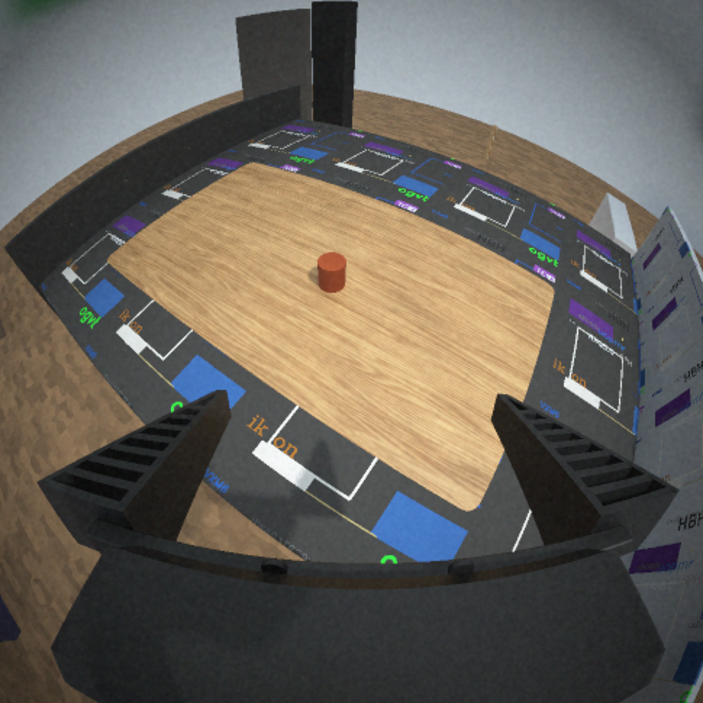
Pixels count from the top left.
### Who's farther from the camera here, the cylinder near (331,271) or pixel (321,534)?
the cylinder near (331,271)

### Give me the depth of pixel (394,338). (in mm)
approximately 394 millimeters

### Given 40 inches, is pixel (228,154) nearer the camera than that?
yes

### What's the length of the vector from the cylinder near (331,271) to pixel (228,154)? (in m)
approximately 0.571 meters

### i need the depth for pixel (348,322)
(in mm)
approximately 404 millimeters

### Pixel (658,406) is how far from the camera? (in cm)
approximately 32.5 centimeters

